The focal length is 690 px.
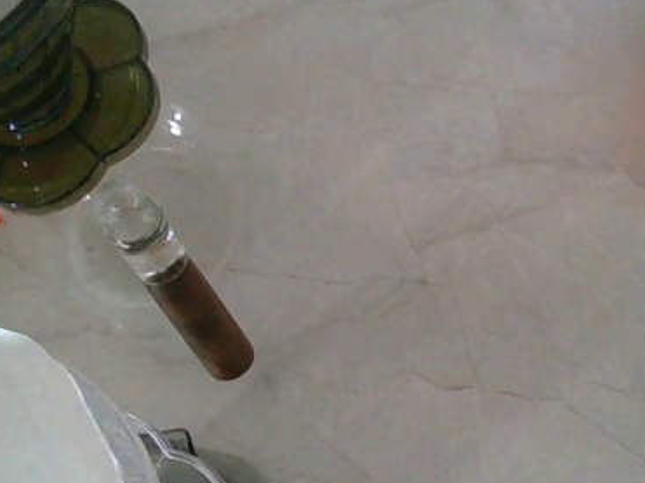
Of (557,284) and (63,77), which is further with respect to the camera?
(557,284)

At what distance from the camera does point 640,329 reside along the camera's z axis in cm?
30.9

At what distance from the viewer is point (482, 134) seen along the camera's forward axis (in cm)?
36.1

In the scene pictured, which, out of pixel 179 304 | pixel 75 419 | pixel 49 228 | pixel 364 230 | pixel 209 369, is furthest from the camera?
pixel 49 228

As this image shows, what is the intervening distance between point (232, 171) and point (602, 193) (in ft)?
0.62

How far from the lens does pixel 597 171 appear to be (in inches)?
13.56

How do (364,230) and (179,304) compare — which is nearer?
(179,304)

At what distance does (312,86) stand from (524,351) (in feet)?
0.60

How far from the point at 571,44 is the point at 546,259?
0.418 ft

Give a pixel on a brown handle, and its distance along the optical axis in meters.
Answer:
[199,320], 0.268 meters

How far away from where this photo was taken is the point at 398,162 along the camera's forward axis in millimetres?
361

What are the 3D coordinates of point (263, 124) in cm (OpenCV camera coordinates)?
(-3.2, -6.3, 38.1)

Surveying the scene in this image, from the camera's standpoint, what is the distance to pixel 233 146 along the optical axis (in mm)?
377

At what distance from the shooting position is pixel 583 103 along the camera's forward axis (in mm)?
361

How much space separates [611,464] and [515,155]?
0.16m

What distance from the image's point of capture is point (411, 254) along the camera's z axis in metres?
0.34

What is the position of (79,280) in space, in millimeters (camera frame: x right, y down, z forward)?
(-127, 21, 356)

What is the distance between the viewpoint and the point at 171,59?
1.335 ft
